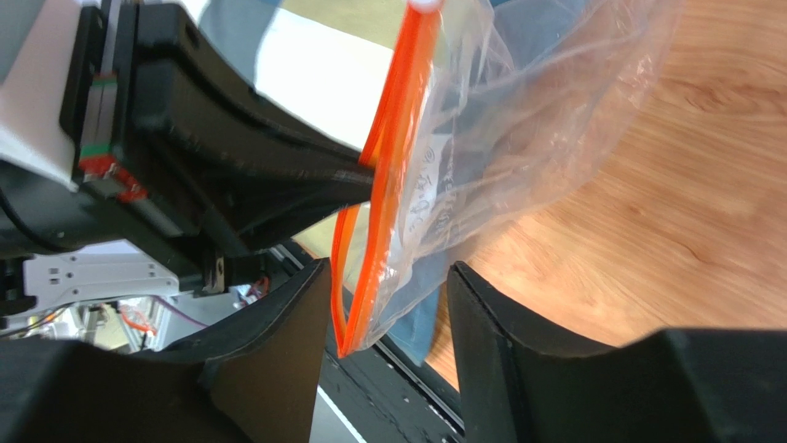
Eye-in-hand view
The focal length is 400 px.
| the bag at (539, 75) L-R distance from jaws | 12.5 centimetres right |
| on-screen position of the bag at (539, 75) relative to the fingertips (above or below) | above |
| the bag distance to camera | 32.5 centimetres |
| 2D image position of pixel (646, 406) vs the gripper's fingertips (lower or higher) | lower |
